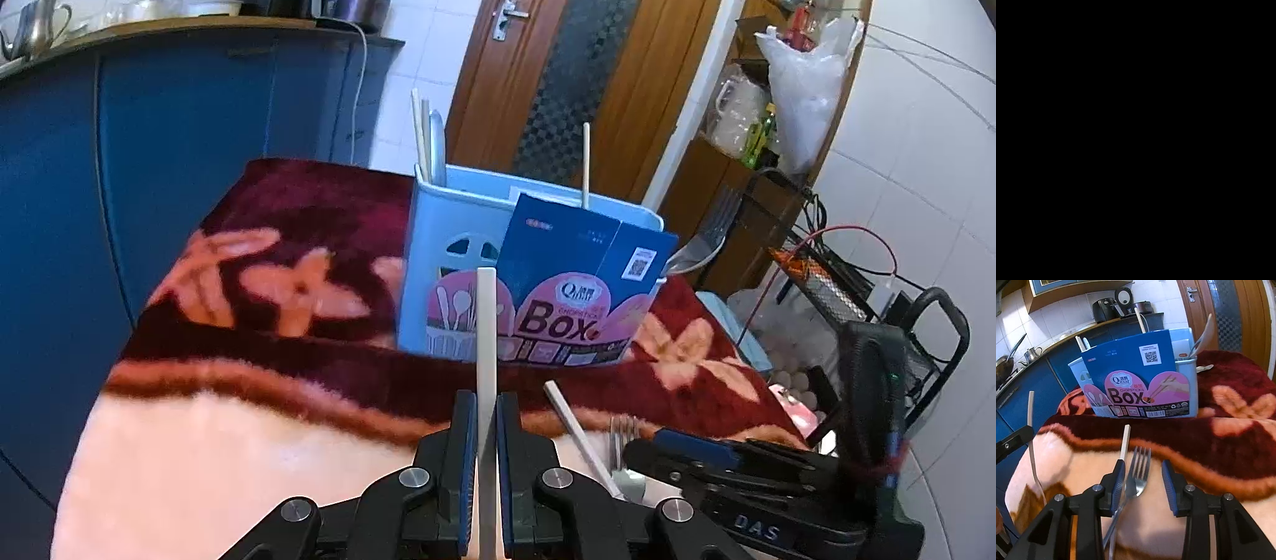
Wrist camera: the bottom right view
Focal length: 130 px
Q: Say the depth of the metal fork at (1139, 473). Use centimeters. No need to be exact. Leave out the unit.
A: 13
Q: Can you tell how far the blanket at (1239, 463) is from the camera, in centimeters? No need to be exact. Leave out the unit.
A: 10
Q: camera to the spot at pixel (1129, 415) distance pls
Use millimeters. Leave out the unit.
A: 204
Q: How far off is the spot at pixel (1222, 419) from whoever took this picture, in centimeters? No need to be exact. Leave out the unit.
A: 15
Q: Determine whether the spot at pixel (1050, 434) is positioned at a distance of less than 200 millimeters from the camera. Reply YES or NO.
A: NO
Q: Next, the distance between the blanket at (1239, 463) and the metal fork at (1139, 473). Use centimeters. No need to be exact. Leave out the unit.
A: 11
